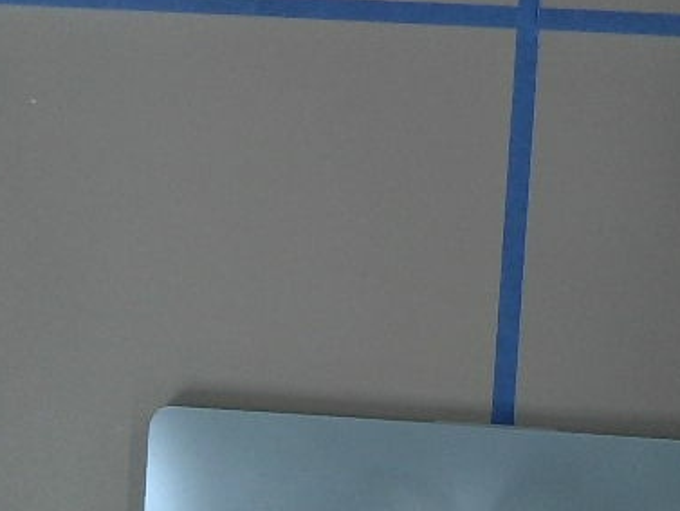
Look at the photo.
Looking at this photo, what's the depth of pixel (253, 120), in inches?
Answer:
Roughly 14.9 inches
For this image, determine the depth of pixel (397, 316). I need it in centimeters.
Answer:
Roughly 37.9 centimeters
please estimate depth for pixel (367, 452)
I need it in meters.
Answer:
Roughly 0.372 meters
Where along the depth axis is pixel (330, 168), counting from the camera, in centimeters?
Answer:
Roughly 37.8 centimeters
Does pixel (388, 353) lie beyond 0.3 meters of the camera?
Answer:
Yes
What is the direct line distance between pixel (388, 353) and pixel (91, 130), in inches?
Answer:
Roughly 6.7 inches
